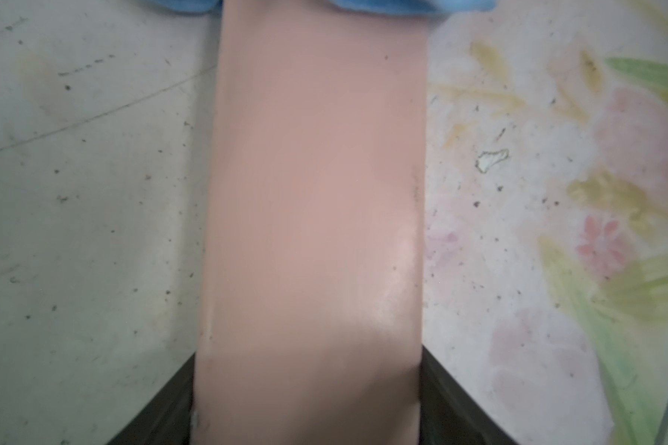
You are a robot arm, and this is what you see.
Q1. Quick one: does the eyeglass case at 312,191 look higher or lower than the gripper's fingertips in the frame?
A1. higher

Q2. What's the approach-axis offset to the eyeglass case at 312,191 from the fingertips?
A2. 1.7 cm

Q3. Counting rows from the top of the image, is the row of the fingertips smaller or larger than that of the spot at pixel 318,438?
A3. smaller

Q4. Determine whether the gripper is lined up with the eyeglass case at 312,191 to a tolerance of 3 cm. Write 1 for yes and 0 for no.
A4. 0

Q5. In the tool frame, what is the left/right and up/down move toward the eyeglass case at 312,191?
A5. right by 0.1 cm; up by 5.7 cm

